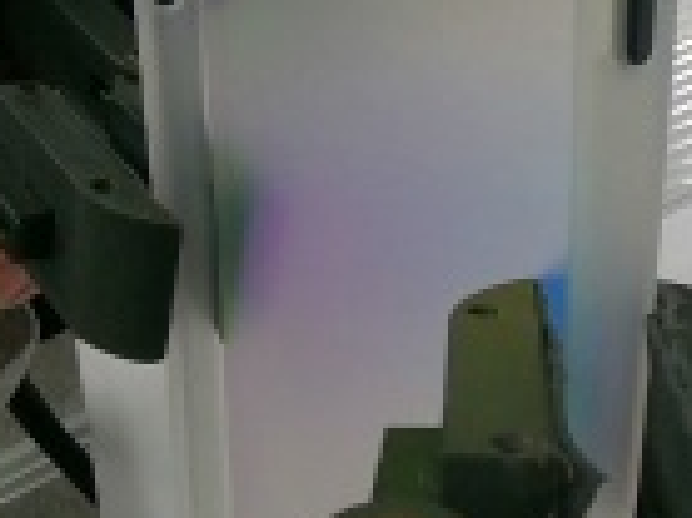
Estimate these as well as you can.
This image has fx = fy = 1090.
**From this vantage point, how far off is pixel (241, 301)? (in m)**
0.210

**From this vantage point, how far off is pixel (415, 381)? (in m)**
0.173

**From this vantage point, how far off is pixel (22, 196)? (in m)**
0.196

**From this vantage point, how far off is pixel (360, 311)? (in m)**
0.183

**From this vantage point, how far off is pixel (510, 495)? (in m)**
0.078

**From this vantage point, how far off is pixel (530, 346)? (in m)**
0.098

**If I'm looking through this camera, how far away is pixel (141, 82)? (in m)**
0.205

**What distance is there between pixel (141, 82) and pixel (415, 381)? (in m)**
0.077

